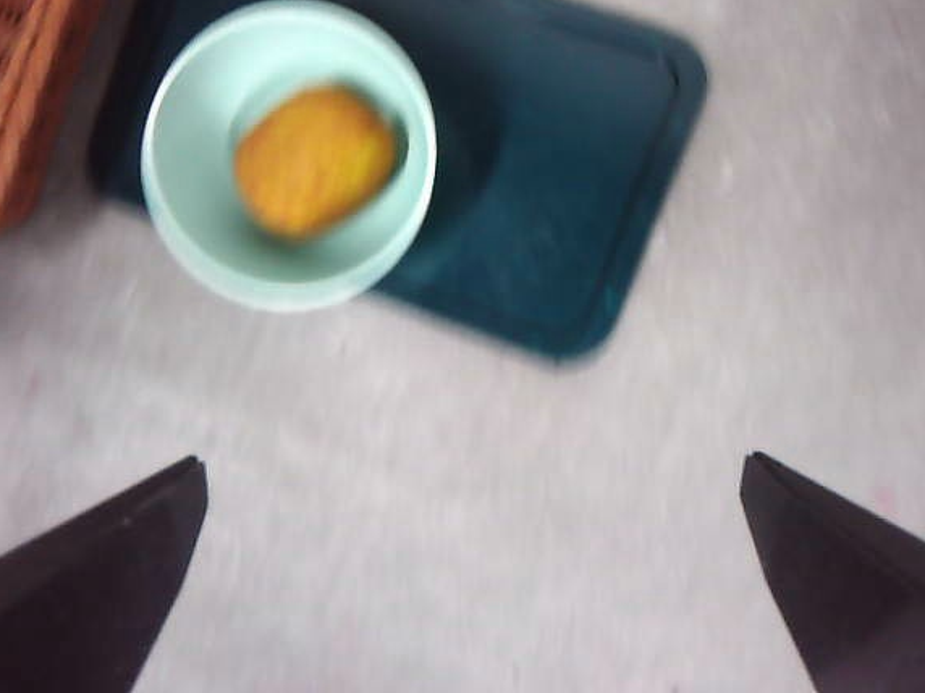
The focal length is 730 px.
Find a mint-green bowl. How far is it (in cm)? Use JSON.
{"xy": [269, 50], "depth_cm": 31.1}
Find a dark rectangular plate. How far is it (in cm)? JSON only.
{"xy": [566, 104], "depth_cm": 33.9}
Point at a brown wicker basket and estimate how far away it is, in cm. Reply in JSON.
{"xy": [5, 118], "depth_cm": 30.2}
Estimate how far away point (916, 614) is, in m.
0.08
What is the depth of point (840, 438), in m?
0.34
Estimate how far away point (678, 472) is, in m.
0.34
